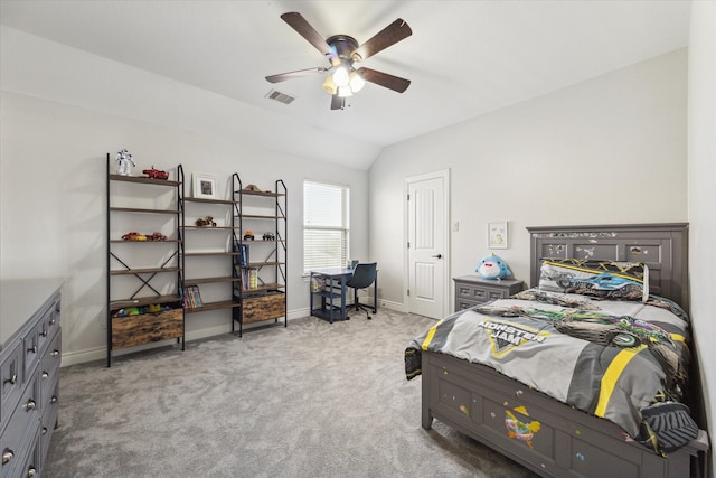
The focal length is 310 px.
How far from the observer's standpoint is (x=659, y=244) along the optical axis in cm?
270

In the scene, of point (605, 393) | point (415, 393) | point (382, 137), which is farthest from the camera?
point (382, 137)

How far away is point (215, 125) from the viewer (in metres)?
3.79

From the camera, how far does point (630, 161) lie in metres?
2.92

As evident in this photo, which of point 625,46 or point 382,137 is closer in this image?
point 625,46

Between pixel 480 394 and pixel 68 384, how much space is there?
3.28 meters

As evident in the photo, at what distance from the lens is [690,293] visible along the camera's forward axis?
228 centimetres

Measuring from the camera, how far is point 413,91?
3.40 m

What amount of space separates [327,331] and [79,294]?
2648 millimetres

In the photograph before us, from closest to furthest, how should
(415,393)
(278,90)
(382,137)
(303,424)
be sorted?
(303,424) < (415,393) < (278,90) < (382,137)

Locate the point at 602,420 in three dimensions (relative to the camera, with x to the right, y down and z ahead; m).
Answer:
(1.05, 0.77, 1.31)

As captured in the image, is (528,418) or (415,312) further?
(415,312)

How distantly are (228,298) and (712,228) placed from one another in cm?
424

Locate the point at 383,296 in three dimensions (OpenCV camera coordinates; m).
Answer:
(0.45, 1.01, 5.43)

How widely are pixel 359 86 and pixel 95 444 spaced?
10.1 ft

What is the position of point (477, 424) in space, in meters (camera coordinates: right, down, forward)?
(0.68, 1.06, 1.74)

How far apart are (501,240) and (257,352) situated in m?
3.19

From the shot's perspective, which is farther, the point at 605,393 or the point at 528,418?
the point at 528,418

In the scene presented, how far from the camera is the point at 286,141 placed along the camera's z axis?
4.41 m

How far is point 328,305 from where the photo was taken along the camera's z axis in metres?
5.07

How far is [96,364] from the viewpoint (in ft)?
9.87

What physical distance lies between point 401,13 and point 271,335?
11.8ft

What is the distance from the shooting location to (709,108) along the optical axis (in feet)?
3.86
